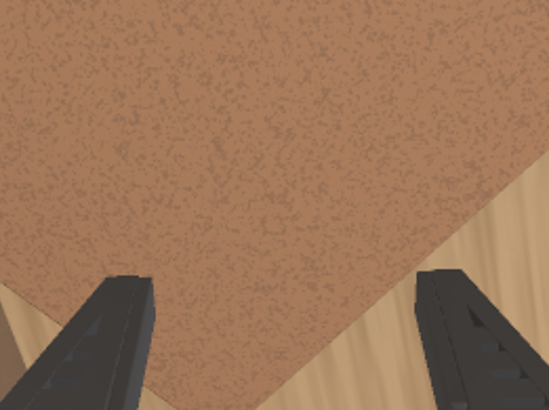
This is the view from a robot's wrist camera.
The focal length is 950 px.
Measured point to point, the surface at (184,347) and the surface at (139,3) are 0.081 m apart.
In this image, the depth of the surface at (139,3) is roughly 0.184 m.
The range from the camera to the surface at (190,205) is 0.203 m.
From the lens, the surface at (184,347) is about 0.219 m away.
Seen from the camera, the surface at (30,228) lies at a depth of 0.207 m.
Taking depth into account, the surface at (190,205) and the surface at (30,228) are 0.035 m apart.
